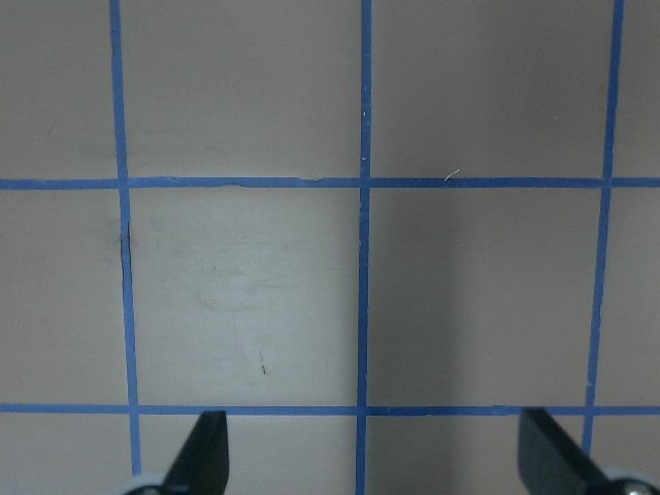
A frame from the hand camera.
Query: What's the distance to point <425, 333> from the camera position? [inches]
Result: I'd say 19.4 in.
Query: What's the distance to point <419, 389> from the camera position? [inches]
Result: I'd say 19.7 in.
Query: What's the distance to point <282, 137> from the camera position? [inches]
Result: I'd say 18.5 in.
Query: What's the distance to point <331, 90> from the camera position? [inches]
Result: I'd say 18.3 in.
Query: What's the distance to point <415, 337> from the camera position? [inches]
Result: I'd say 19.4 in.
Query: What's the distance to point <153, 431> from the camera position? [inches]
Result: I'd say 19.9 in.
